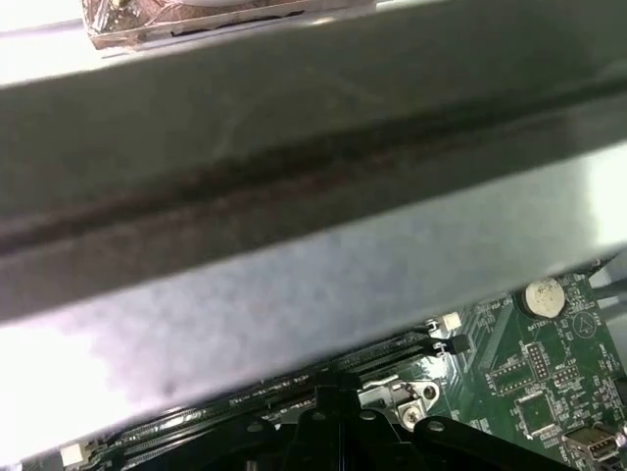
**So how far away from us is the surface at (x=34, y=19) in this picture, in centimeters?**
20.1 cm.

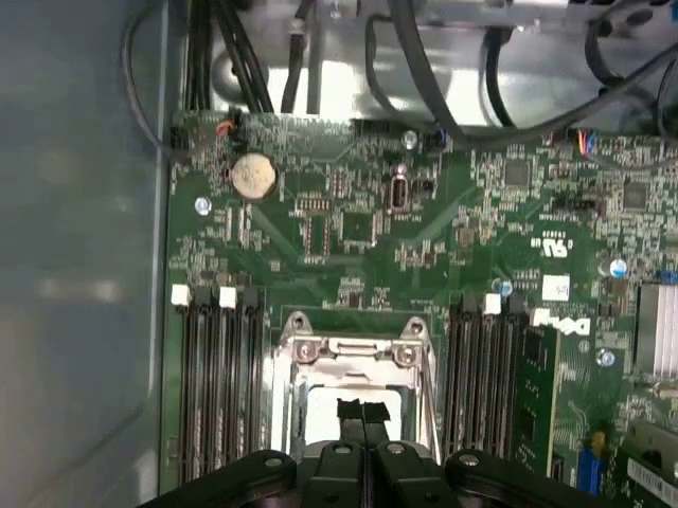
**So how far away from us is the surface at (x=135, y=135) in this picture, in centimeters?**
16.7 cm.

